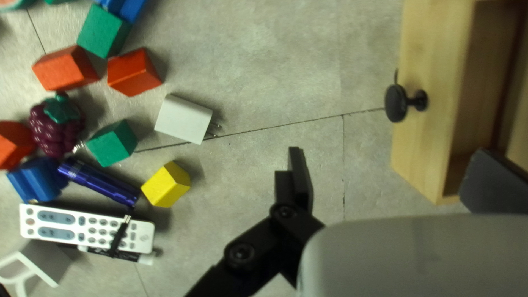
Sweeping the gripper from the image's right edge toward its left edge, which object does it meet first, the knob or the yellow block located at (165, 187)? The knob.
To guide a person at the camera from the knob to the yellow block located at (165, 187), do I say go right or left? Left.
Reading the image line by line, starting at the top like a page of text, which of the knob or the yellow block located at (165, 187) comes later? The yellow block.
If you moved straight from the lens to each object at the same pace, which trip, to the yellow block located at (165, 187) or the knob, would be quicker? The knob.
